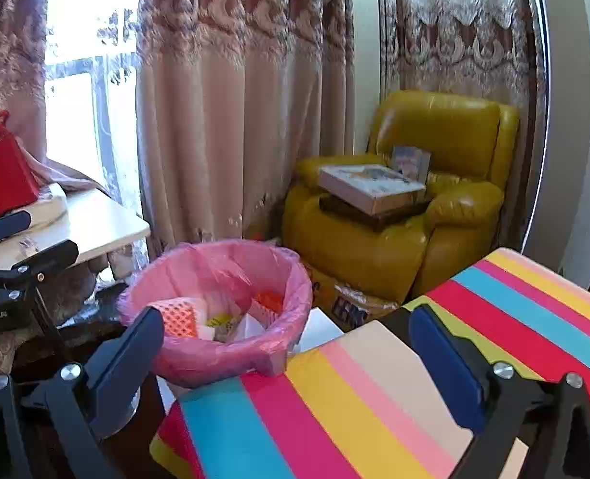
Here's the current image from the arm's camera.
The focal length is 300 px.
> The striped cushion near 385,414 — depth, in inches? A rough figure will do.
9 in
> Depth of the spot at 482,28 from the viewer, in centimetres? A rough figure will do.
113 cm
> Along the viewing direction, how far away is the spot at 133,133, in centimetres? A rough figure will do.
101 cm
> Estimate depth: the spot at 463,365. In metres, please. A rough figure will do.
0.07 m
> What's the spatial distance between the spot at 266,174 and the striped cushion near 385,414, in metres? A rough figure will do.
1.32 m
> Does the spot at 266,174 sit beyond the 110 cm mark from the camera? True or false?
true
